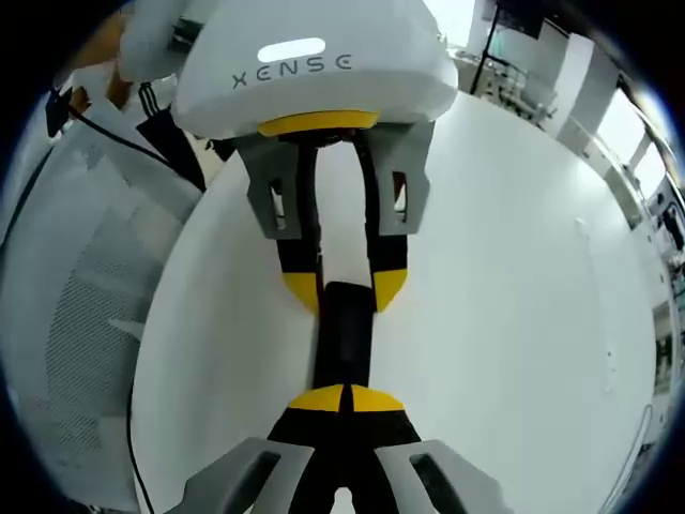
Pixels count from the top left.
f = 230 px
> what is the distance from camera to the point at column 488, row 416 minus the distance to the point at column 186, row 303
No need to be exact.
-4 centimetres.
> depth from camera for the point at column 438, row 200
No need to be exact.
22 centimetres.
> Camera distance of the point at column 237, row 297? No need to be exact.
18 centimetres.
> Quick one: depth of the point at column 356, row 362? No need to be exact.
14 centimetres.
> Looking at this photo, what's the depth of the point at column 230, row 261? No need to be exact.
19 centimetres.
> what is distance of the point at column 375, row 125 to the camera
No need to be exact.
8 centimetres.
